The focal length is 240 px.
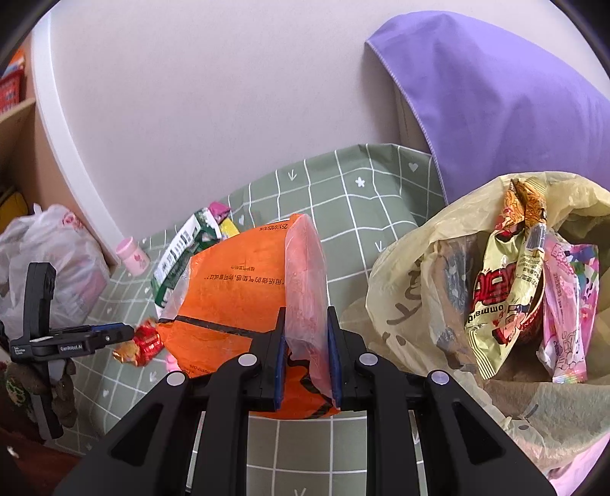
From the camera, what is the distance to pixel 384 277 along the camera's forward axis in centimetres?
16.6

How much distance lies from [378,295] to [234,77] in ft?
1.085

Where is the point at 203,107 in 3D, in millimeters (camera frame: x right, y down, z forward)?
(-154, -224, 279)

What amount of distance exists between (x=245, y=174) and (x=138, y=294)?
283 mm

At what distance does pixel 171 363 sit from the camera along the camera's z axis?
20.5cm

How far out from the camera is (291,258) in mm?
108

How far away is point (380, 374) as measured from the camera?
0.069 m

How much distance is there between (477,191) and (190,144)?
15.27 inches

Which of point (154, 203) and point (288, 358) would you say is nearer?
point (288, 358)

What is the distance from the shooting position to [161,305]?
0.929 feet

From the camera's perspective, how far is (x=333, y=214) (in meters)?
0.281

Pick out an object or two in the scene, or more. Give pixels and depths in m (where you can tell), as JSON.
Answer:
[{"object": "yellowish sack", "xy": [412, 275], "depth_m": 0.163}, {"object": "orange bag", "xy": [236, 290]}, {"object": "purple cloth", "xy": [496, 107]}]

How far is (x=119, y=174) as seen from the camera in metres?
0.346

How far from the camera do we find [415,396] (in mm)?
62

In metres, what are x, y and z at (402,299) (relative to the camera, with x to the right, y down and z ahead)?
(0.072, 0.032, 0.163)

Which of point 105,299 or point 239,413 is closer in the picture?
point 239,413

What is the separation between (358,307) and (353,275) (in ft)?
0.123
